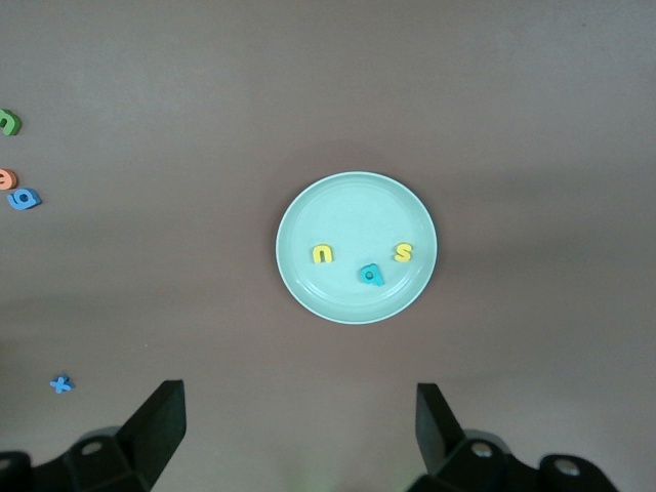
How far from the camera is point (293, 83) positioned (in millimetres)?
456

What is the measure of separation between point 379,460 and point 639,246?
1.571 ft

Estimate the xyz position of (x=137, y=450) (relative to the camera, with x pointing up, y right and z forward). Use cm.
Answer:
(-5.9, -5.6, 11.4)

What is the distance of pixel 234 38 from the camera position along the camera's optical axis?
44.3 centimetres

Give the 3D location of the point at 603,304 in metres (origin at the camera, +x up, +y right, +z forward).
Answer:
(-0.077, 0.369, 0.531)

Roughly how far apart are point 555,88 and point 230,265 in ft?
1.474

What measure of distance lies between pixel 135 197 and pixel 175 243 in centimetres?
7.6

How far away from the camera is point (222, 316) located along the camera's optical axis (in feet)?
1.805

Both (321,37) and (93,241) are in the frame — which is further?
(93,241)

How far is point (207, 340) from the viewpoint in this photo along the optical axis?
56.3cm

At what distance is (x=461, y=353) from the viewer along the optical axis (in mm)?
558

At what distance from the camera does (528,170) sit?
0.480m

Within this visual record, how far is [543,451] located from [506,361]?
180 millimetres

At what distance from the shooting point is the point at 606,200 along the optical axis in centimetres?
48.8

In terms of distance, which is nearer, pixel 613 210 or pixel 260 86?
pixel 260 86

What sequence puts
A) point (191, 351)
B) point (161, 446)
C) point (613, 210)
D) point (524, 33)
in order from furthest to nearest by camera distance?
1. point (191, 351)
2. point (613, 210)
3. point (524, 33)
4. point (161, 446)

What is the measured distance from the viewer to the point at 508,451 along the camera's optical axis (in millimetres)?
609

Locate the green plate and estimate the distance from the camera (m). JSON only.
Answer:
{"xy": [350, 205], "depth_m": 0.495}
